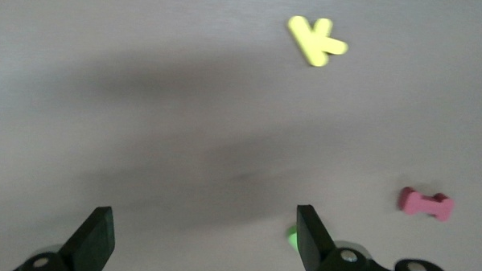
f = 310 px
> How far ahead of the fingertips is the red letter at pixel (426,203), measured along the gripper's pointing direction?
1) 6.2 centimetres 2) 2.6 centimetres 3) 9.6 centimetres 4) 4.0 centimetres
4) 4.0 centimetres
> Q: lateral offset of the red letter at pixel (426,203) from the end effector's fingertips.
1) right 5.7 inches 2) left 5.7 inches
1) right 5.7 inches
